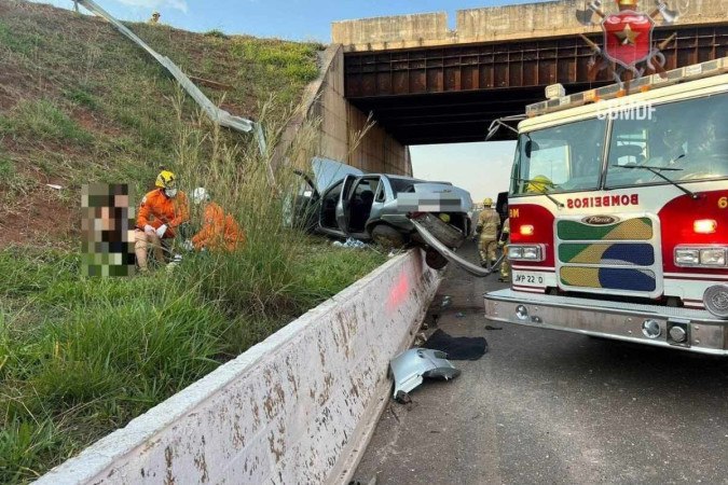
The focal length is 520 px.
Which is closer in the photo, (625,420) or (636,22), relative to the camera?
(625,420)

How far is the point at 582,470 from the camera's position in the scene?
316cm

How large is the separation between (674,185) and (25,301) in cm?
493

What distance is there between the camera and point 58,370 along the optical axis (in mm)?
2209

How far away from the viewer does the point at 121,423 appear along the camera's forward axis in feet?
7.07

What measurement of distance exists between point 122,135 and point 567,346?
983 cm

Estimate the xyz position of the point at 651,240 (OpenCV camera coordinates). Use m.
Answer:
(2.30, -0.01, 4.15)

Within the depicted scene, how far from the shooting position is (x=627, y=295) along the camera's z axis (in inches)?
171

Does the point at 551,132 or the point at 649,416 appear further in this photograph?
the point at 551,132

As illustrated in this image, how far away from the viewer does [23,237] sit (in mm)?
5887

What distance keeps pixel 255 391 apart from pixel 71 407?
29.9 inches

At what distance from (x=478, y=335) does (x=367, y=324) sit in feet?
7.59

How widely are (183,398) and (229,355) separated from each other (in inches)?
39.4

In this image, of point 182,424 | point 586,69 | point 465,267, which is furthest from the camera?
point 586,69

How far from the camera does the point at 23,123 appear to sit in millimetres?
8969

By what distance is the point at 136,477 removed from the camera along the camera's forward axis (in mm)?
1631

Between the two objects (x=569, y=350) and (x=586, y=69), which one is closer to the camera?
(x=569, y=350)

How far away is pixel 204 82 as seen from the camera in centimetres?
1714

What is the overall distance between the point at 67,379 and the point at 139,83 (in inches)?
559

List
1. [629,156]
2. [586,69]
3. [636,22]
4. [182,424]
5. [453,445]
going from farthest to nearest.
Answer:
1. [586,69]
2. [636,22]
3. [629,156]
4. [453,445]
5. [182,424]

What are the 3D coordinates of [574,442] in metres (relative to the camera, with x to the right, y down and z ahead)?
(1.44, 1.37, 3.54)

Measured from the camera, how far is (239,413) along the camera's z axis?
2.29 metres

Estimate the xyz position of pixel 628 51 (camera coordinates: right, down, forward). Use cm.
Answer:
(438, -317, 860)
